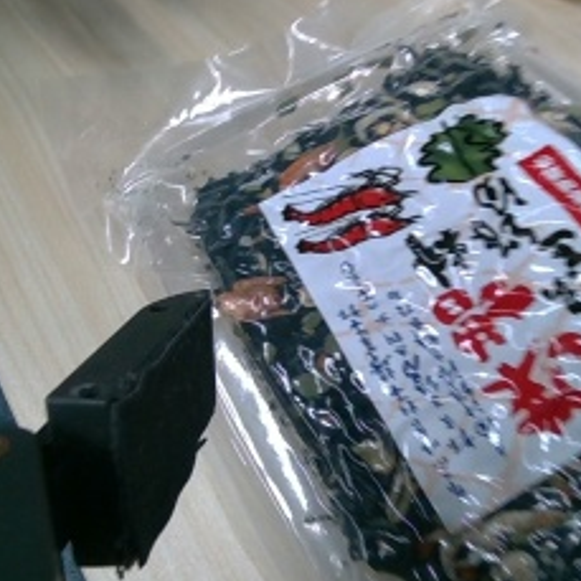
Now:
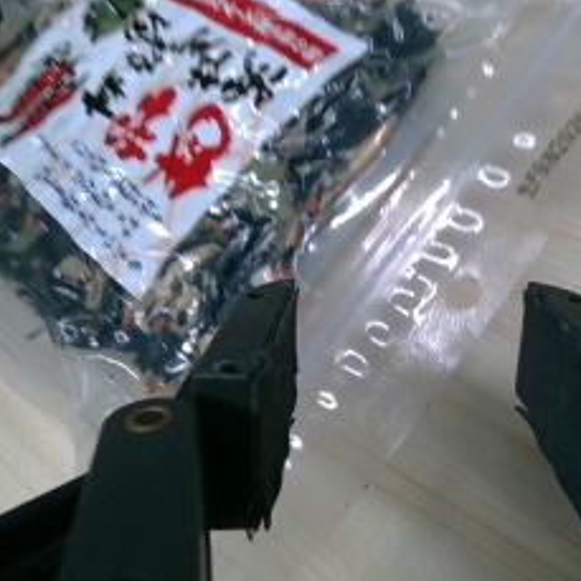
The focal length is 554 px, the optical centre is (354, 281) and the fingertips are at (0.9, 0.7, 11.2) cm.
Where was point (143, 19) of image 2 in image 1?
[494, 185]
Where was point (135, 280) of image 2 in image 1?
[453, 508]
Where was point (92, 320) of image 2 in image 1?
[394, 540]
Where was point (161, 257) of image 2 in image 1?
[493, 499]
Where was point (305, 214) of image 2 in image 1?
out of view
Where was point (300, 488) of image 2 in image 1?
out of view
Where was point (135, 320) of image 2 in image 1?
[440, 554]
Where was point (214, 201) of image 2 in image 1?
[570, 458]
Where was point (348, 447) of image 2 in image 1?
out of view
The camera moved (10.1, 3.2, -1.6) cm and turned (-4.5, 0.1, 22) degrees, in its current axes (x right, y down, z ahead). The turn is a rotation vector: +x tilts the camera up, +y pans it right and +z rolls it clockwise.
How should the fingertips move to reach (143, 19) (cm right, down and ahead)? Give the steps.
In image 1: (494, 185)
Lens distortion: small
With the camera's turn undone = (494, 185) rotated by (4.5, -0.1, -22) degrees = (440, 94)
Parallax in x = 440 - 143 = 297 px
Pixels from centre = 440 - 354 = 86 px
Depth = (focal length * move right - pixels from centre * move ahead) / parallax = (554 * 10.1 - 86 * (-1.6)) / 297 = (5595.4 - (-137.6)) / 297 = 5733 / 297 = 19.3 cm
Right of the camera = (x - centre x) * depth / focal length = (143 - 354) * 19.3 / 554 = -7.4 cm
Down from the camera = (y - centre y) * depth / focal length = (19 - 281) * 19.3 / 554 = -9.1 cm
From the fingertips = (right, down, depth) - fingertips = (-7.4, -9.1, 19.3) - (0.9, 0.7, 11.2) = (-8.3, -9.8, 8.1) cm
If I closed now, would that point be between the fingertips? no
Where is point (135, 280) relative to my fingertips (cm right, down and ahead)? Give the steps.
In image 1: (453, 508)
Lens distortion: small
With the camera's turn undone = (453, 508) rotated by (4.5, -0.1, -22) degrees = (517, 408)
Parallax in x = 517 - 135 = 382 px
Pixels from centre = 517 - 354 = 163 px
Depth = (focal length * move right - pixels from centre * move ahead) / parallax = (554 * 10.1 - 163 * (-1.6)) / 382 = (5595.4 - (-260.8)) / 382 = 5856.2 / 382 = 15.3 cm
Right of the camera = (x - centre x) * depth / focal length = (135 - 354) * 15.3 / 554 = -6.0 cm
Down from the camera = (y - centre y) * depth / focal length = (280 - 281) * 15.3 / 554 = 0.0 cm
From the fingertips = (right, down, depth) - fingertips = (-6.0, 0.0, 15.3) - (0.9, 0.7, 11.2) = (-6.9, -0.7, 4.1) cm
If I closed now, would that point be between the fingertips? no
